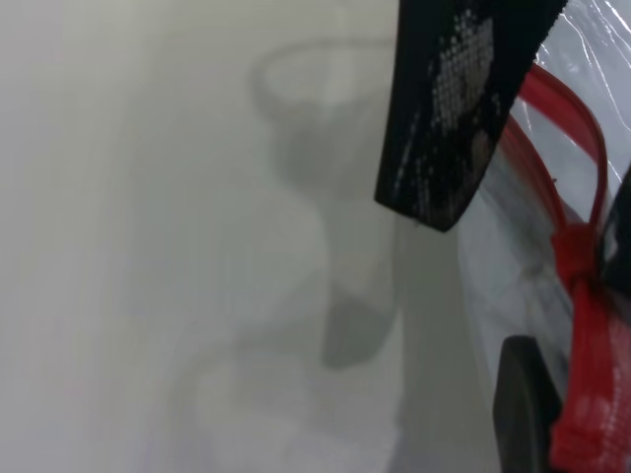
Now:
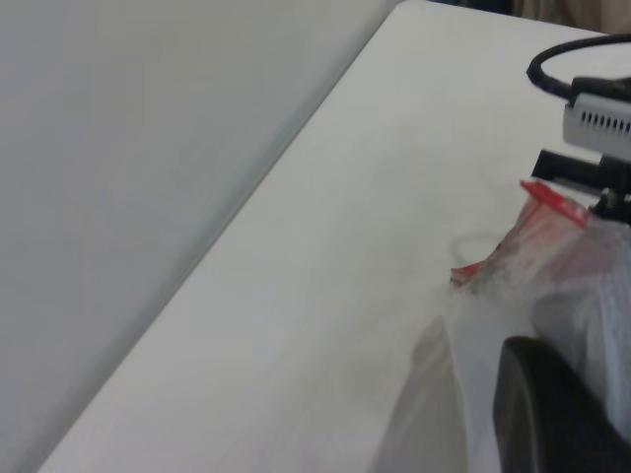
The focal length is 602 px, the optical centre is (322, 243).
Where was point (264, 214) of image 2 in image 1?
out of view
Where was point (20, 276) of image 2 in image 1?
out of view
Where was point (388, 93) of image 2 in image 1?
out of view
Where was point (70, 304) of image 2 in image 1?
out of view
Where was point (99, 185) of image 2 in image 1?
out of view
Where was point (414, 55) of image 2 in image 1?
out of view
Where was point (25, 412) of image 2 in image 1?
out of view
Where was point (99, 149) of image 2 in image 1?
out of view
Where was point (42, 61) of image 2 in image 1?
out of view
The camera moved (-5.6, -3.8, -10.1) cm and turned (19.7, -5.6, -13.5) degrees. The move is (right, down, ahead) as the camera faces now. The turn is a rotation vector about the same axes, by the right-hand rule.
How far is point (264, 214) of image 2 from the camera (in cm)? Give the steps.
Same point in image 1: out of view, so can't triangulate
Estimated depth: about 53.7 cm
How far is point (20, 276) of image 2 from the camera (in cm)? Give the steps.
Same point in image 1: out of view, so can't triangulate
Estimated depth: about 40.9 cm
